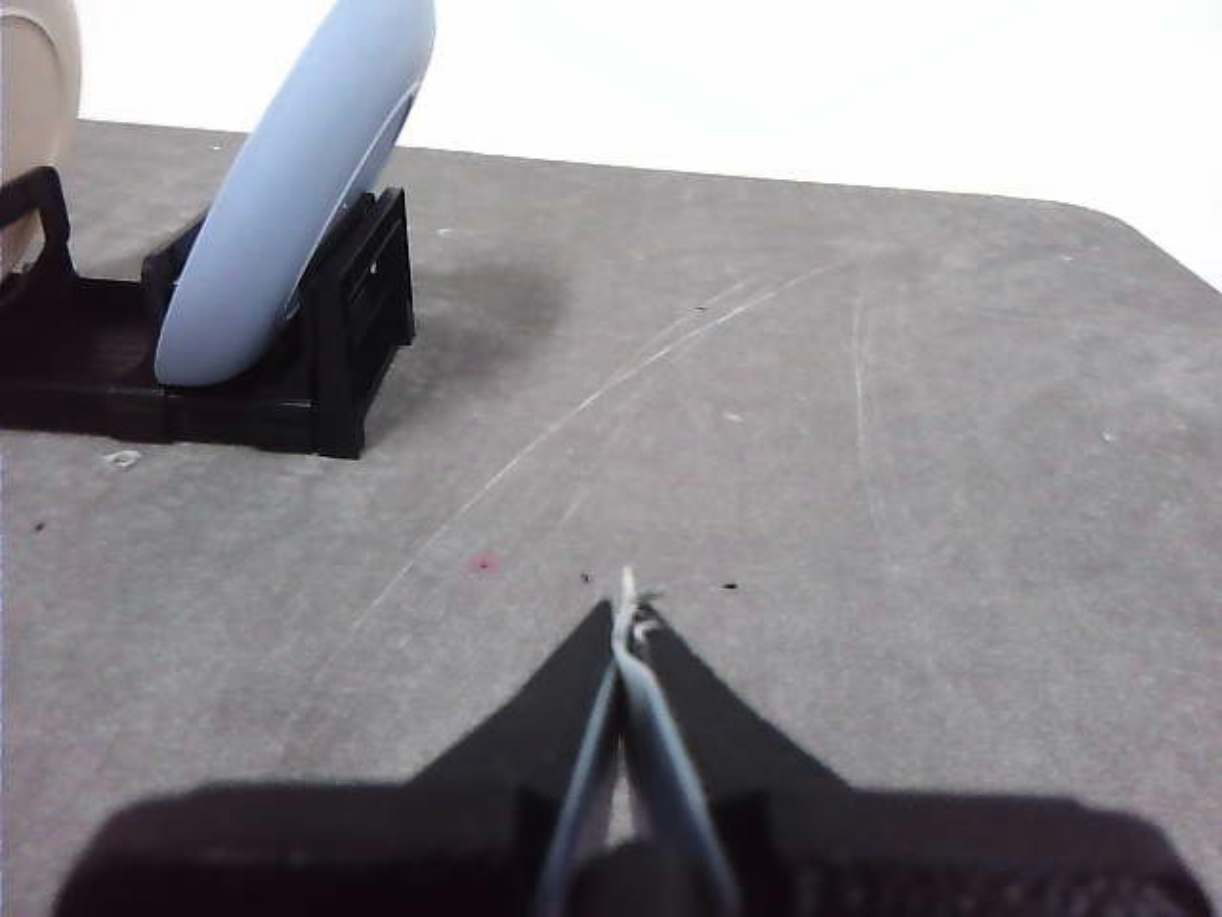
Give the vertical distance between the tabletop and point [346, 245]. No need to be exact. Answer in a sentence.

Its height is 81 millimetres.

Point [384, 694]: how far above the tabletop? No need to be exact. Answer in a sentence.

Its height is 0 millimetres.

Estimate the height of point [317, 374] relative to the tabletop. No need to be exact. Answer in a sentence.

Its height is 35 millimetres.

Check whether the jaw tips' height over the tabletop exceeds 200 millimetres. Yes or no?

No

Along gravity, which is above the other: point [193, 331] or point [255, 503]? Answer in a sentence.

It's point [193, 331].

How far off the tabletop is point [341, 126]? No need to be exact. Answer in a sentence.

It's 136 millimetres up.

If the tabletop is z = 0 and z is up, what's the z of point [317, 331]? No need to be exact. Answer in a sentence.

It's 56 millimetres up.

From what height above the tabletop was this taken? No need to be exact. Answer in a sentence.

The camera is at 212 millimetres.

